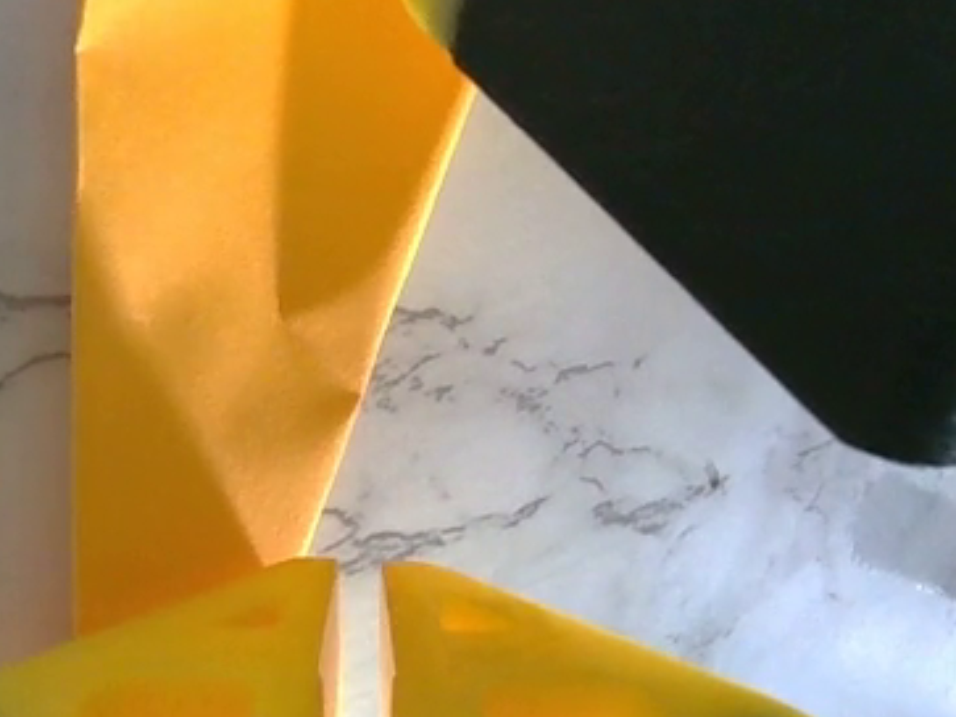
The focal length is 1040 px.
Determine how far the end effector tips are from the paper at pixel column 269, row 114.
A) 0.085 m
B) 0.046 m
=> B)
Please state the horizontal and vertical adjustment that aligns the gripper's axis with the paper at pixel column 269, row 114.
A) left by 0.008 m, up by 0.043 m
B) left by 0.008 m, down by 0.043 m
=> A)
